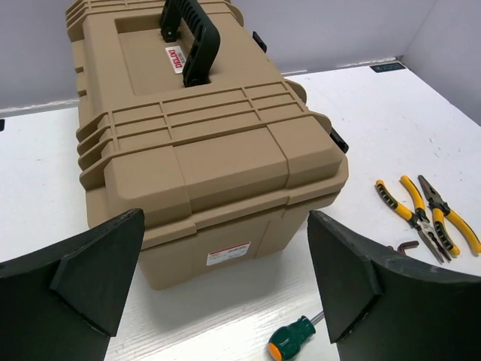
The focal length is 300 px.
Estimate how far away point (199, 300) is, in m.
0.382
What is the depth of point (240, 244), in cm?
33.7
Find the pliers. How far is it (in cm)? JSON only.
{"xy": [440, 208], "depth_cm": 50.7}
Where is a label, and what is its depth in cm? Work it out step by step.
Pixel: (216, 257)
Edges: (207, 260), (248, 248)
Apparent size = √((248 - 207)² + (260 - 248)²) = 43 px
Actual size ≈ 5.2 cm
Depth = focal length · actual size / apparent size = 300 · 5.2 / 43 = 36.3 cm
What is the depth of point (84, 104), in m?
0.326
